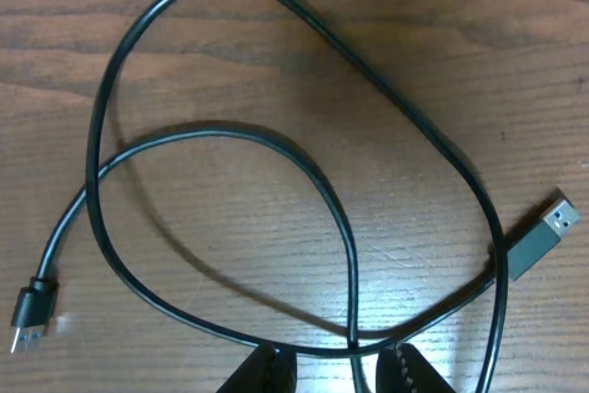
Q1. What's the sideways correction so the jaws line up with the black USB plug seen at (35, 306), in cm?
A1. 14.5 centimetres left, roughly.

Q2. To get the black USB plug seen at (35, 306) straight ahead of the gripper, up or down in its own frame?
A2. It's down in the gripper's frame.

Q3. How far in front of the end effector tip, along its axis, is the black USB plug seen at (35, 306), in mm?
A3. I'd say 86 millimetres.

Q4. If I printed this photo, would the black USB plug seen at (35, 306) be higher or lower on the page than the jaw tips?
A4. In the photo, the black USB plug seen at (35, 306) appears higher than the jaw tips.

